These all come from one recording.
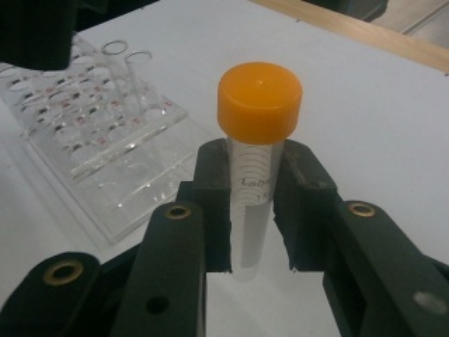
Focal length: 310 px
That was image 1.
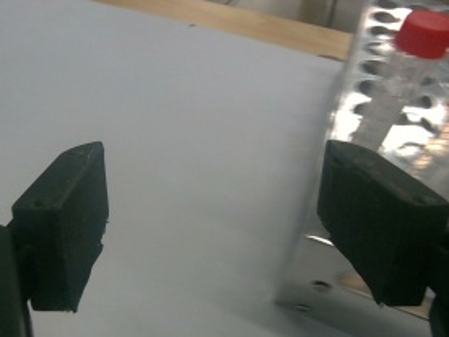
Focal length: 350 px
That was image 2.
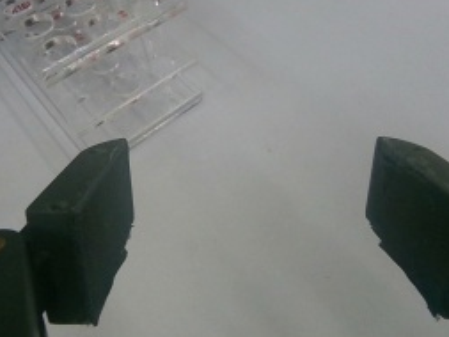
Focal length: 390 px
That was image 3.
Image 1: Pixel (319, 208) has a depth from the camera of 77 millimetres.
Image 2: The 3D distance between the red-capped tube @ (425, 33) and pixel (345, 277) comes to 99 millimetres.
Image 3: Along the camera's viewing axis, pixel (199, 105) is 246 millimetres out.
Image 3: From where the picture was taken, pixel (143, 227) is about 204 millimetres away.
